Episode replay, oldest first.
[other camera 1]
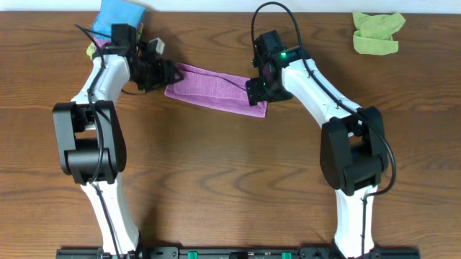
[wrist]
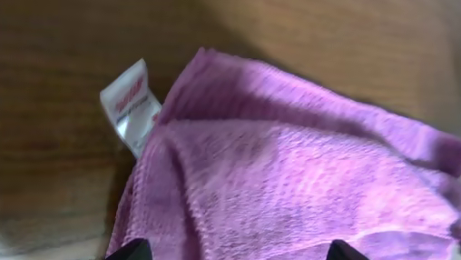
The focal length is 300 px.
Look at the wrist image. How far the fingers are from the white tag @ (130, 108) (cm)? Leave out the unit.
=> 7.2
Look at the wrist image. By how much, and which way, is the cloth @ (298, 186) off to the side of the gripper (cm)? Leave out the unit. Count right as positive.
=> +3.5
